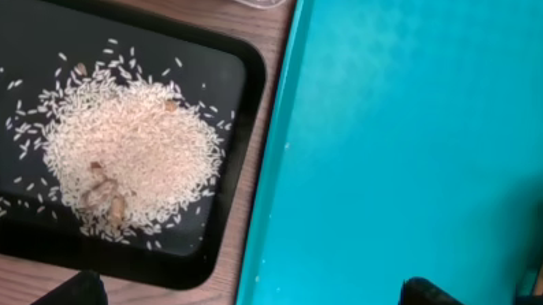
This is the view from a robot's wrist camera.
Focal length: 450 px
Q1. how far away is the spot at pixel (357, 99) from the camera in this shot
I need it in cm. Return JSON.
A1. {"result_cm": 36.0}

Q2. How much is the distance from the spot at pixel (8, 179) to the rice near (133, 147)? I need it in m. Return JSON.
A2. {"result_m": 0.096}

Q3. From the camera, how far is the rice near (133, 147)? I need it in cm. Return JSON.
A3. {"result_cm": 33.4}

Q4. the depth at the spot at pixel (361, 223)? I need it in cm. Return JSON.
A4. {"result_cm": 37.9}

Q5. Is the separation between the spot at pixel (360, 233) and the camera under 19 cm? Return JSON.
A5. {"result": false}

